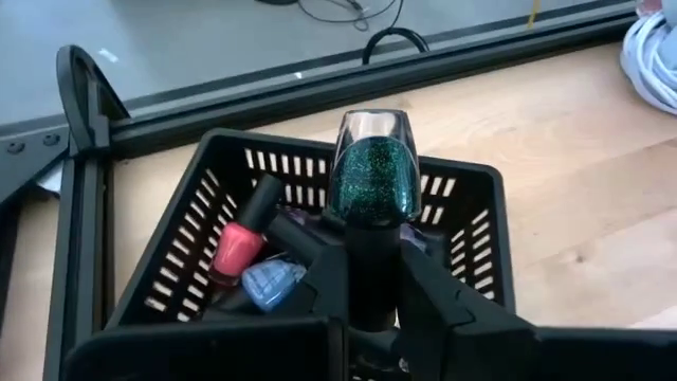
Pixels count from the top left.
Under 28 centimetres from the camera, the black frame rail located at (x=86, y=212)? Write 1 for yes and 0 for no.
1
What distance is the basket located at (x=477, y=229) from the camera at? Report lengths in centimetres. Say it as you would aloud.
Seventeen centimetres
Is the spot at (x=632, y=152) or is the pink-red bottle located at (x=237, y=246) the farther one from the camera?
The spot at (x=632, y=152)
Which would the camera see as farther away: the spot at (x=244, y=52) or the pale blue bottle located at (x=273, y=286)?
The spot at (x=244, y=52)
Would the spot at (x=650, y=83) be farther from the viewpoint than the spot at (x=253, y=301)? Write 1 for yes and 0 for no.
1
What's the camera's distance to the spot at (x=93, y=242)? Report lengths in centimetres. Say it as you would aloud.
Eighteen centimetres
